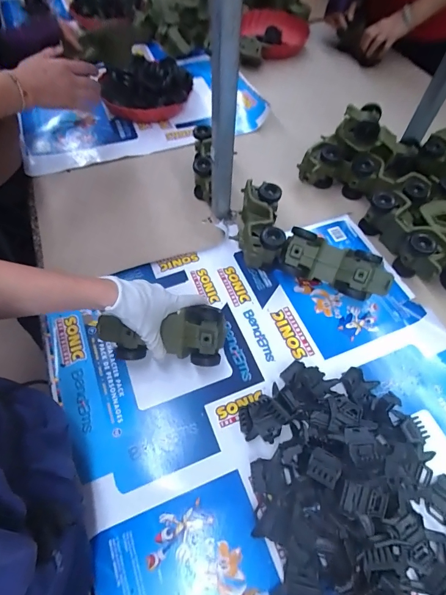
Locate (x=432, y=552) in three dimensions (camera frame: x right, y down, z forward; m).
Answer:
(0.258, 0.315, 0.428)

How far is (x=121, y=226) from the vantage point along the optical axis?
774 mm

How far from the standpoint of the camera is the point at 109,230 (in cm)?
77.4

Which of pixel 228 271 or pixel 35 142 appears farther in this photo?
pixel 35 142

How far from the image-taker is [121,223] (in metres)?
0.772

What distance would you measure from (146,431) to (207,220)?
425 millimetres

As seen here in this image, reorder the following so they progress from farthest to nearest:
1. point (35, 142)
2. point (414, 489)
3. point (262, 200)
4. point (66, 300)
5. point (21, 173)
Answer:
point (35, 142) > point (21, 173) > point (262, 200) > point (414, 489) > point (66, 300)

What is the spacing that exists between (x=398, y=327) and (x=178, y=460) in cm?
42.2

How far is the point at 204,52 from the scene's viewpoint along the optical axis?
39.38 inches

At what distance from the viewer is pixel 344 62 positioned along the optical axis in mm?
1052

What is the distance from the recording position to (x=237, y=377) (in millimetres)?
546

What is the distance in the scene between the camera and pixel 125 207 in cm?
77.0

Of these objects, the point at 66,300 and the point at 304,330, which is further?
the point at 304,330

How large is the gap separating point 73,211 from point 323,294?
1.878 feet

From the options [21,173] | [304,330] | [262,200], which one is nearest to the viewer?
[304,330]

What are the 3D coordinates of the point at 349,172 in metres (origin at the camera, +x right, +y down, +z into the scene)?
(0.268, -0.264, 0.732)

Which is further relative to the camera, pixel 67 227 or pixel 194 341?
pixel 67 227

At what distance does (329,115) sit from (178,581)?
50.66 inches

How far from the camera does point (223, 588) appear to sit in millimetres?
411

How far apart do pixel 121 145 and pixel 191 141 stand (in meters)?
0.175

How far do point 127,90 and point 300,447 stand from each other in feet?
2.908

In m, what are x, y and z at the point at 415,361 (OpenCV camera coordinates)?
(0.313, 0.104, 0.563)

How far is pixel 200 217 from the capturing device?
2.396 feet
